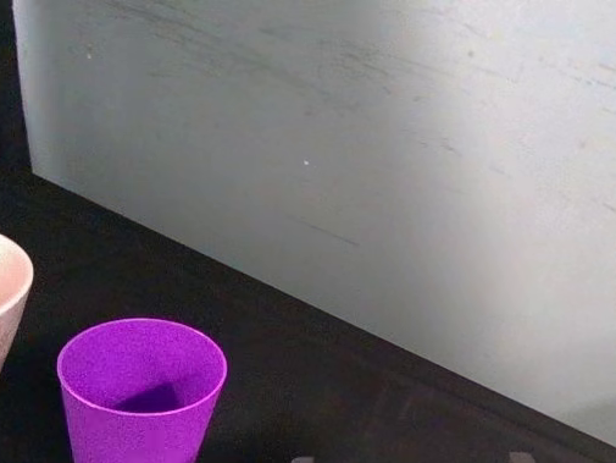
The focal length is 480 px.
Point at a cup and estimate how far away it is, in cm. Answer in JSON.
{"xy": [142, 379], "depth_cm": 23.7}
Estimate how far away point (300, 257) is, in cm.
79.2
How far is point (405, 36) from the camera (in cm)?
62.1
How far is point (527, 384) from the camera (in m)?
0.751
